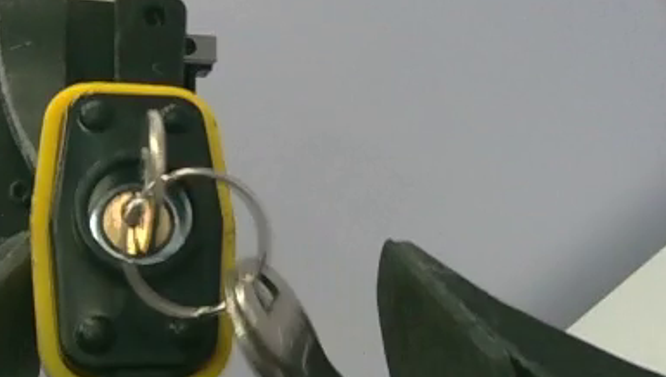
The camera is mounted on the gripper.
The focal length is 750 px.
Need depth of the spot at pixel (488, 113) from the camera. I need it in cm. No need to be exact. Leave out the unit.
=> 84
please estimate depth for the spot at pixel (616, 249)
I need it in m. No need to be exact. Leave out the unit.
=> 0.90
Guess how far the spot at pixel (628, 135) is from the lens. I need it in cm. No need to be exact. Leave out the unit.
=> 89
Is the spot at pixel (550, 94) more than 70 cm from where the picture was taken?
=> yes
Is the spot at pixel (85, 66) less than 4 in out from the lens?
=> no
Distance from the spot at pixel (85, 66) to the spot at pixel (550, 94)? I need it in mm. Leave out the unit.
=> 717
